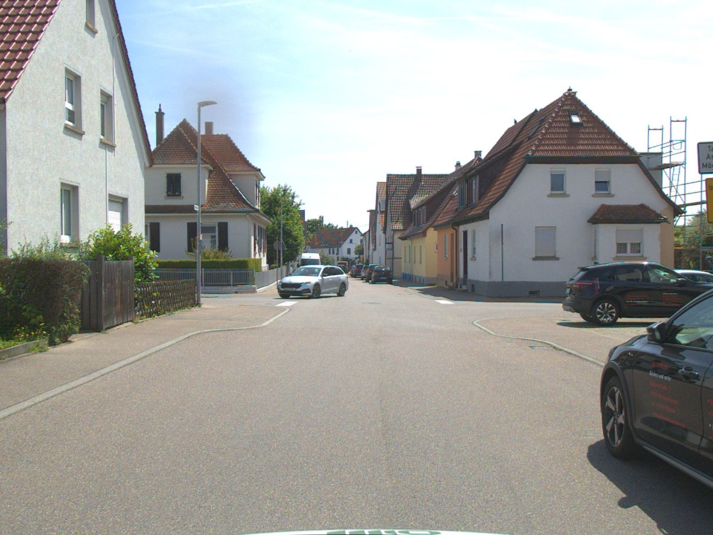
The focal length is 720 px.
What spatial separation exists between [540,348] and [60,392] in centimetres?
925

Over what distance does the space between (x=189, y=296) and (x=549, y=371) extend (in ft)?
44.4

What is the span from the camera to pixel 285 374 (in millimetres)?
10109

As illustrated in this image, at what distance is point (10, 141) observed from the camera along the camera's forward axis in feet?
47.5

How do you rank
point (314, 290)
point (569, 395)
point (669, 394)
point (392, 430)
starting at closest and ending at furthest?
1. point (669, 394)
2. point (392, 430)
3. point (569, 395)
4. point (314, 290)

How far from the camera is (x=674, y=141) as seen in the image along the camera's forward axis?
35.7 m

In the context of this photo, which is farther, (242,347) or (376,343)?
(376,343)

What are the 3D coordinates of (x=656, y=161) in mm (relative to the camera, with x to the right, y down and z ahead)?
(15903, -5381, 38356)

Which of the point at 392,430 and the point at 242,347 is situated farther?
the point at 242,347

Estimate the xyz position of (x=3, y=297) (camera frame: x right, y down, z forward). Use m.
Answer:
(-5.97, 0.48, 12.07)

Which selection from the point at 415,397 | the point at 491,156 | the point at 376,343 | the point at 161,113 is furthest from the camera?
the point at 161,113

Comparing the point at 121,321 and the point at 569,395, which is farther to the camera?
the point at 121,321

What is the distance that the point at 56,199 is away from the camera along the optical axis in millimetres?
16638

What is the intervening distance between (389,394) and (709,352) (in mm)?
4531

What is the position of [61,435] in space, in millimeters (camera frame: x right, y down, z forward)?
(-2672, 1447, 6486)

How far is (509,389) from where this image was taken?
919cm

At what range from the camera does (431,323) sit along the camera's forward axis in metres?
19.9

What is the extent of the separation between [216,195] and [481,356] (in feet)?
107

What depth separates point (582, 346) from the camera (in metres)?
14.5

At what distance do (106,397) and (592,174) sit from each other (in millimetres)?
29714

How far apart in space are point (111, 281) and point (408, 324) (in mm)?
7573

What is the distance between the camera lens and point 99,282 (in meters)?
14.5

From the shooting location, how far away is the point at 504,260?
111ft
